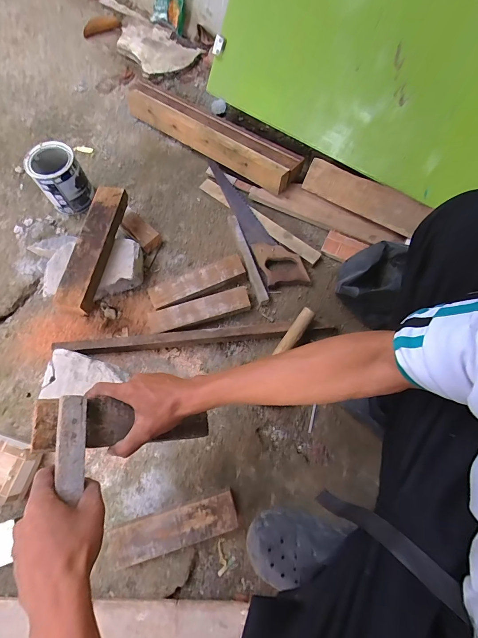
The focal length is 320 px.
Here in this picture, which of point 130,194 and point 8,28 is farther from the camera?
point 8,28

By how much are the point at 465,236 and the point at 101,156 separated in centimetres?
91.8

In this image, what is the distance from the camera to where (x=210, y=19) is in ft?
3.108

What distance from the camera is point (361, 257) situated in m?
0.718

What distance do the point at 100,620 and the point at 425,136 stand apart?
1.328 meters

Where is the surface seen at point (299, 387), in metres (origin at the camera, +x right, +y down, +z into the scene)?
(0.073, 0.082, 0.390)

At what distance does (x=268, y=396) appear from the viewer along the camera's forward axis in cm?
40.4

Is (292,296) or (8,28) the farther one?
(8,28)

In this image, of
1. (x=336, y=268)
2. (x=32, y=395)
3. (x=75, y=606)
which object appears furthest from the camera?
(x=336, y=268)

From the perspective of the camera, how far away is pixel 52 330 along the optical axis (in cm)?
72.8

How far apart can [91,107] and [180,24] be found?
386mm

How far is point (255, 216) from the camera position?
0.816m

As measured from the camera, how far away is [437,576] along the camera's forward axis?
330 millimetres

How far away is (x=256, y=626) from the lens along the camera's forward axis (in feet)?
1.097

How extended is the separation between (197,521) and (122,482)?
16.7 cm

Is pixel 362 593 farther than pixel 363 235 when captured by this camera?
No

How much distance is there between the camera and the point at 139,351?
714mm

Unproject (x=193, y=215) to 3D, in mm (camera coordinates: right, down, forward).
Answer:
(-119, -268, 838)

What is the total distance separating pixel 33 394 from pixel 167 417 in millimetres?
441

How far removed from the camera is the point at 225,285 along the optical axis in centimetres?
75.3

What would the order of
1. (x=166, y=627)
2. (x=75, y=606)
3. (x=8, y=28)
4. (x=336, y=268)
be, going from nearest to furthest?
(x=75, y=606)
(x=166, y=627)
(x=336, y=268)
(x=8, y=28)

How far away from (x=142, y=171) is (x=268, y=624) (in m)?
0.949

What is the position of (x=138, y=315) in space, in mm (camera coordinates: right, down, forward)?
(-229, -9, 739)
